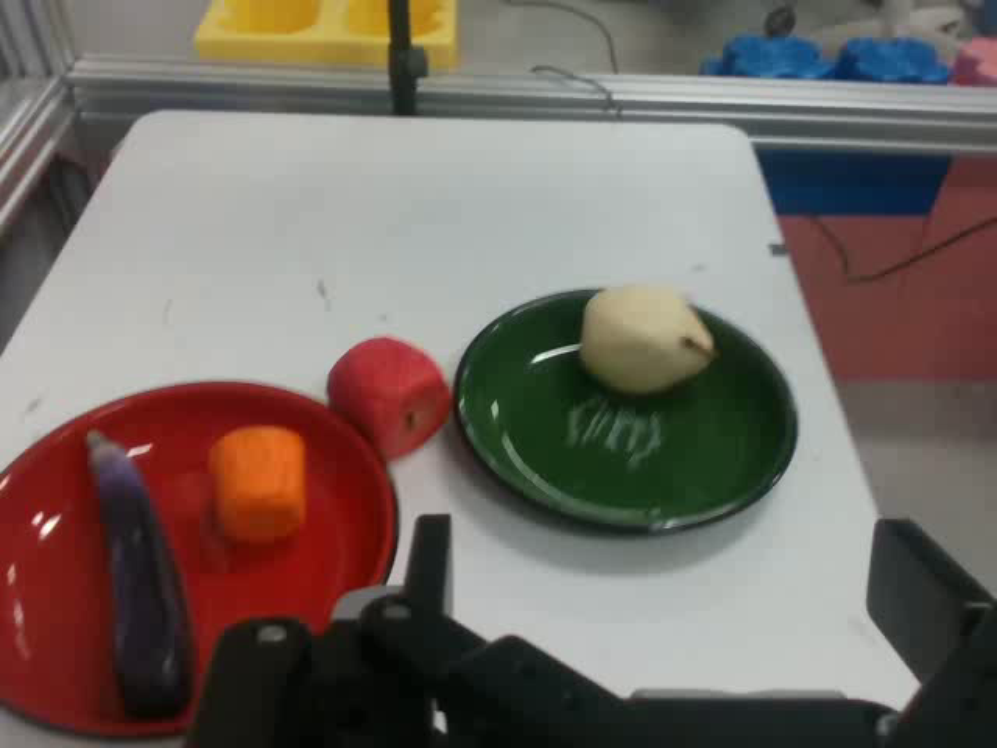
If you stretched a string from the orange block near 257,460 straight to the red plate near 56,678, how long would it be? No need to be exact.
About 0.15 m
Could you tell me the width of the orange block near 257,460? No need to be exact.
About 0.05 m
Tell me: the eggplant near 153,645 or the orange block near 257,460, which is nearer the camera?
The eggplant
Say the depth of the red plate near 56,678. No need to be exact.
About 0.48 m
